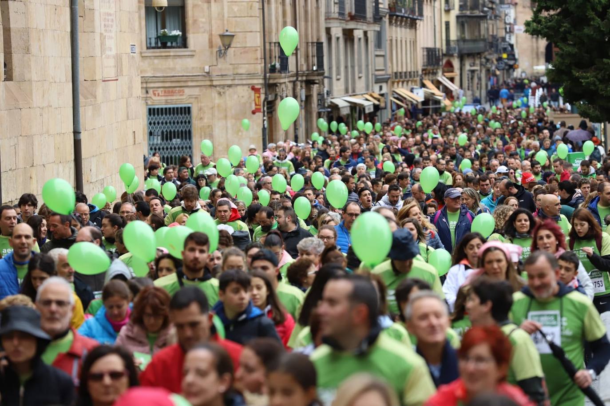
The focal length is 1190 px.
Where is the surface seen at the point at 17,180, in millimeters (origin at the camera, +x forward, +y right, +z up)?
(14789, -3570, 282)

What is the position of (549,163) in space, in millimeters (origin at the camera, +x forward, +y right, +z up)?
(20547, 4224, 675)

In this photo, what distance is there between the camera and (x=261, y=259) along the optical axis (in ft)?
24.8

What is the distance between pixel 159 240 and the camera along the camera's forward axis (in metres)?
9.16

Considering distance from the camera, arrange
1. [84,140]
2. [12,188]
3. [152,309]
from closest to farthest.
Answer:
1. [152,309]
2. [12,188]
3. [84,140]

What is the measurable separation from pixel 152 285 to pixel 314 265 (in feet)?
5.83

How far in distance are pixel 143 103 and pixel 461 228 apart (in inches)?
755

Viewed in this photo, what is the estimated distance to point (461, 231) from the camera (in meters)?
11.6

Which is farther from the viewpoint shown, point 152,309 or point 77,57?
point 77,57

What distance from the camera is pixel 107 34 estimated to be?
19281 millimetres

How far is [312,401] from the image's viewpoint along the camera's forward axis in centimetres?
447

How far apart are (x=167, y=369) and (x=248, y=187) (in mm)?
9836

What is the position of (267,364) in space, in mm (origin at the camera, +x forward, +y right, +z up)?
(4887, -154, -662)

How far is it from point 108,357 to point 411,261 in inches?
109

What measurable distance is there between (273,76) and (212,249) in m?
23.2

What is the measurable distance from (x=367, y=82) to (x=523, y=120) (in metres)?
11.0

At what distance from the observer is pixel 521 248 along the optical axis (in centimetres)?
879

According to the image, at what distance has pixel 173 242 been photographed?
8117 mm

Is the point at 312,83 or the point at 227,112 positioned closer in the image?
the point at 227,112

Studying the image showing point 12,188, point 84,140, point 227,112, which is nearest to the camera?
point 12,188

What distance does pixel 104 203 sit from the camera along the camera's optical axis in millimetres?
13555

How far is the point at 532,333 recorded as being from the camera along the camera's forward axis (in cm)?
618

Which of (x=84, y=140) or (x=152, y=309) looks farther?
(x=84, y=140)
